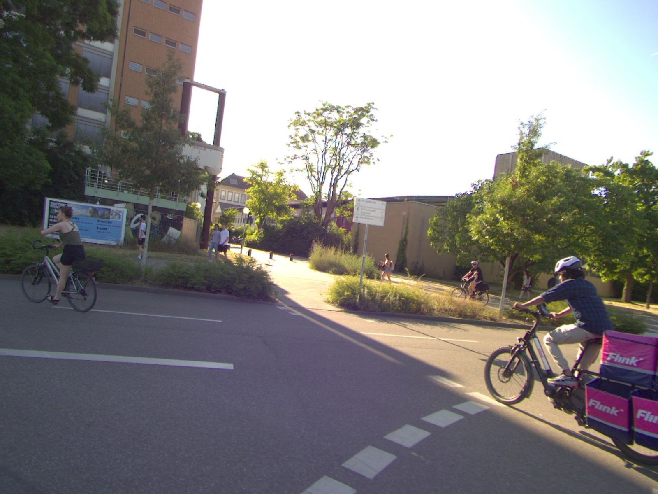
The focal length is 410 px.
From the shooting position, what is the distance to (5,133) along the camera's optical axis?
59.3ft

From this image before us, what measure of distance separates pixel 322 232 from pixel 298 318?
3563cm

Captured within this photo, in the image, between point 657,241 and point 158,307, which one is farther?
point 657,241

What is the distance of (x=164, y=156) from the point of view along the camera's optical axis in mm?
10317

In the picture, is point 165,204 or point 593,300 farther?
point 165,204

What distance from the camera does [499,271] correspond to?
38814 mm

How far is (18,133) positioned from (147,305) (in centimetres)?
1573

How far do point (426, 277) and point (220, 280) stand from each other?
79.9 ft

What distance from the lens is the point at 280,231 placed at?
1845 inches

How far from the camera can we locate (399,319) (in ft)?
39.6

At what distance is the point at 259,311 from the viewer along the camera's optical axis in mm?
9921

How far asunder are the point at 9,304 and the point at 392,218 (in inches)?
1200

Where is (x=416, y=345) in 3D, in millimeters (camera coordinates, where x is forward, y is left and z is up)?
(8237, -1777, -1924)

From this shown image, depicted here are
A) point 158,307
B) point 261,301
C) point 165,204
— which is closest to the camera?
point 158,307

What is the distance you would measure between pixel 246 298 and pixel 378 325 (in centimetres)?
373

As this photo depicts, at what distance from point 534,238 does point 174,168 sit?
453 inches

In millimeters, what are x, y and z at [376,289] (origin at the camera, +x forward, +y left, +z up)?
(12642, -1486, -1268)

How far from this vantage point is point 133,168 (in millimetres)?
10891

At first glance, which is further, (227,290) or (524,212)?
(524,212)

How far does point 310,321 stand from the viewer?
9.46m

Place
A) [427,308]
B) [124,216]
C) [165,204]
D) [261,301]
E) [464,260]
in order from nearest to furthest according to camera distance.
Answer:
[261,301] → [427,308] → [124,216] → [165,204] → [464,260]

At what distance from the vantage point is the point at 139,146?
10.8 m

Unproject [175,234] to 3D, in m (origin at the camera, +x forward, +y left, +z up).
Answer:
(21.14, 8.10, 0.60)
